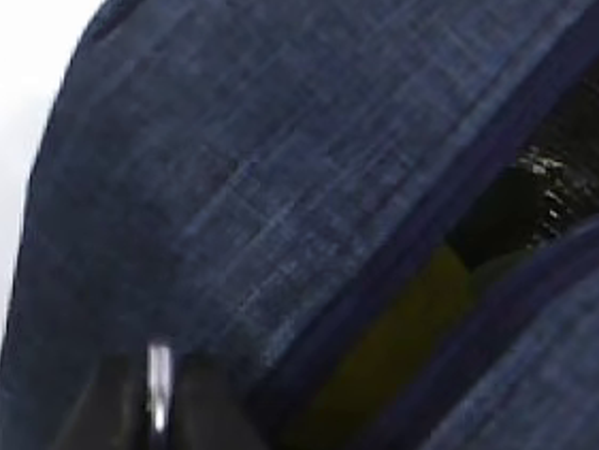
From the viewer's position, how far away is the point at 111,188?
136 mm

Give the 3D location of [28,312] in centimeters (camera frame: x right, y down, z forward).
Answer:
(-3.9, 1.3, 14.8)

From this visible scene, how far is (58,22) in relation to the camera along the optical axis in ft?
1.646

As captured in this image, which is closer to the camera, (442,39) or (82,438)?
(82,438)

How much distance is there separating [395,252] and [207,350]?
2.6 centimetres

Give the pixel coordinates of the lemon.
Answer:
[382,355]

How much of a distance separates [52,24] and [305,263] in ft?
1.336

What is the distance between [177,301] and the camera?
131 mm

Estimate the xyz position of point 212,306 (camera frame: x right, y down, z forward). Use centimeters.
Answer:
(-1.1, 1.0, 12.9)

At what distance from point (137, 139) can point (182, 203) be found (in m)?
0.011

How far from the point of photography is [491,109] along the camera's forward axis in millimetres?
131

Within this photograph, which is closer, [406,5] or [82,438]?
[82,438]

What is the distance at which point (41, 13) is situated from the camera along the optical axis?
0.508 meters

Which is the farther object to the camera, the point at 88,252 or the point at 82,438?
the point at 88,252

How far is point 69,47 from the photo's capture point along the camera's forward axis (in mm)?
487

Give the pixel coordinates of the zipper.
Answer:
[459,203]

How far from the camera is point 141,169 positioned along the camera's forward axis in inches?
5.28

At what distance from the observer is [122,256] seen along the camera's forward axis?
136 mm

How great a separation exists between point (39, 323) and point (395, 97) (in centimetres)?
5.9
